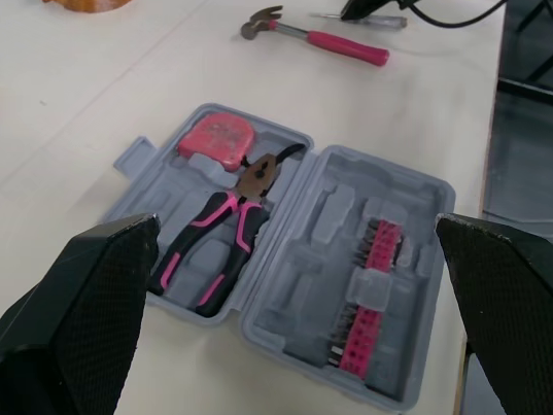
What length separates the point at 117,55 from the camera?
0.47 meters

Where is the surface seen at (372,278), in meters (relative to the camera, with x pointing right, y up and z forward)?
(0.071, -0.052, 0.298)

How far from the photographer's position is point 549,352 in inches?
2.57

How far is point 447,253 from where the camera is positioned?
3.97 inches

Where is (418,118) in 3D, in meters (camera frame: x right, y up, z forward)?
(0.154, 0.096, 0.436)

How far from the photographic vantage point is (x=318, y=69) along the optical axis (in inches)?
18.65

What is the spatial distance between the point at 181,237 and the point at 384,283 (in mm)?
155

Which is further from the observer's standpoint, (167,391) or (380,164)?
(380,164)

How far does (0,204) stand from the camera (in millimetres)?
331

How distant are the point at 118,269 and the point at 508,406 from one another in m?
0.08

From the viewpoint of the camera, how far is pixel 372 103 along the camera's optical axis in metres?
0.44

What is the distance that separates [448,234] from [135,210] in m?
0.27

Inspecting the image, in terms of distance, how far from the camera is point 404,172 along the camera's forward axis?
1.188ft

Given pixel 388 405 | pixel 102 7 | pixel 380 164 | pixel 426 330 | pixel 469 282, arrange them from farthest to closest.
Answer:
1. pixel 102 7
2. pixel 380 164
3. pixel 426 330
4. pixel 388 405
5. pixel 469 282

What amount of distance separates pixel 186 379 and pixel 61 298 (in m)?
0.22

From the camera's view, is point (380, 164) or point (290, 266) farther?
point (380, 164)

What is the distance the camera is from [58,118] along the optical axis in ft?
1.30

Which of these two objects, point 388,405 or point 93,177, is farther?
point 93,177

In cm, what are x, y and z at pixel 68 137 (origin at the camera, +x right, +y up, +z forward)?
(-20.1, 6.8, 38.1)

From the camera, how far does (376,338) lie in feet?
0.91

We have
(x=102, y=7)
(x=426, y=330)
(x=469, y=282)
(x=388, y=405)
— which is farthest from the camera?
(x=102, y=7)

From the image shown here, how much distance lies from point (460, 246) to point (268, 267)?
212mm

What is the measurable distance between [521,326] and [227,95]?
40.0 cm
